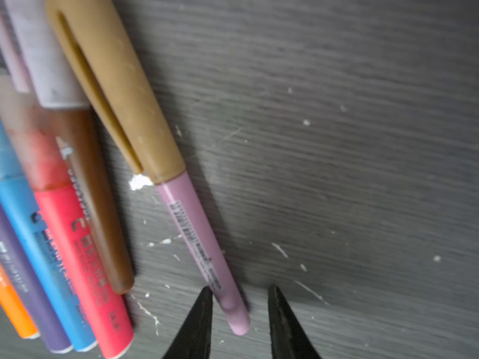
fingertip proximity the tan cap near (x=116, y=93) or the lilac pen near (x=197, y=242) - the lilac pen
